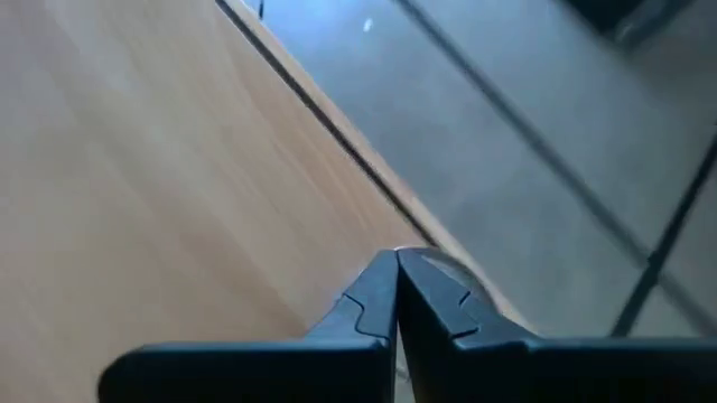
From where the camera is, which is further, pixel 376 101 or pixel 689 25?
pixel 689 25

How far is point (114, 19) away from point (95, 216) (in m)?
0.120

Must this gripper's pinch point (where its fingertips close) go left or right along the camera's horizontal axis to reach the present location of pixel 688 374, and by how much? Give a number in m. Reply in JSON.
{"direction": "right", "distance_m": 0.021}

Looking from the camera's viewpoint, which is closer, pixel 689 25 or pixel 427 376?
pixel 427 376

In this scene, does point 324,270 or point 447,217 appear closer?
point 324,270

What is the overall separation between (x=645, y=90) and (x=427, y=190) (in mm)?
1641

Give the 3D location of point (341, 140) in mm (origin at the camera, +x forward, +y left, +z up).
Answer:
(226, 15, 38)

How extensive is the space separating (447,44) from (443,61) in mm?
111

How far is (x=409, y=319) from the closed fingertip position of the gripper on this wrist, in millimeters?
26

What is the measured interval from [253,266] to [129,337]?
6.0 centimetres

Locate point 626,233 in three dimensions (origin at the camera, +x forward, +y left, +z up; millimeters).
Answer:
(1559, -1130, -135)

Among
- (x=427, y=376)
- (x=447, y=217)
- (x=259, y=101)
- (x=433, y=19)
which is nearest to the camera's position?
(x=427, y=376)

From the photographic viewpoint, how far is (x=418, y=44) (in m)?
1.587

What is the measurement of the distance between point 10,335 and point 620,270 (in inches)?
70.28

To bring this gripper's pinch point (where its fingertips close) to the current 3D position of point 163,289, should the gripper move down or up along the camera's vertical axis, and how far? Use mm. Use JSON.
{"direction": "down", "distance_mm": 22}

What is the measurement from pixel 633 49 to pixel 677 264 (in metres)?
1.336

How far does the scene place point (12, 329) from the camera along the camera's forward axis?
147 millimetres

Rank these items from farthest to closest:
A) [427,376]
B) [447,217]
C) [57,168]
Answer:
[447,217], [57,168], [427,376]

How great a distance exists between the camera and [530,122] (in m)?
1.629

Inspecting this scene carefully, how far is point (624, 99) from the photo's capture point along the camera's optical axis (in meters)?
1.934

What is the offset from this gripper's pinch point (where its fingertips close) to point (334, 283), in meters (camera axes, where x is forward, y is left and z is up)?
(0.083, 0.027, -0.025)

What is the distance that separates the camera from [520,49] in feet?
5.911

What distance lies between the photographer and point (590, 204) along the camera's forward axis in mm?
1559

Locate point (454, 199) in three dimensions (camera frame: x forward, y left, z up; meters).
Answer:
(1.338, -0.327, 0.009)

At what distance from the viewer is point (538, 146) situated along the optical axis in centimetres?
158.9

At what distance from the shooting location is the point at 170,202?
18.2 centimetres

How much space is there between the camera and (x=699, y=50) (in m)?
2.385
